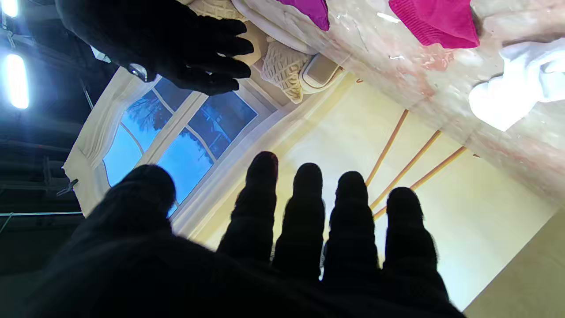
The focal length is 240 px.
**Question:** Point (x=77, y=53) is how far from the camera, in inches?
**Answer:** 121.1

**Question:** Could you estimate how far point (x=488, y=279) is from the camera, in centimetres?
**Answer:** 49.4

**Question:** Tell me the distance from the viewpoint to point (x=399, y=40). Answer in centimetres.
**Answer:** 30.8

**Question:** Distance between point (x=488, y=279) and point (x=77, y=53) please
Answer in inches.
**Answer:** 170.9

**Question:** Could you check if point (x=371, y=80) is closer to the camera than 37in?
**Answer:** yes

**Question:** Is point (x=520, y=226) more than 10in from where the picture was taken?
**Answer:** yes

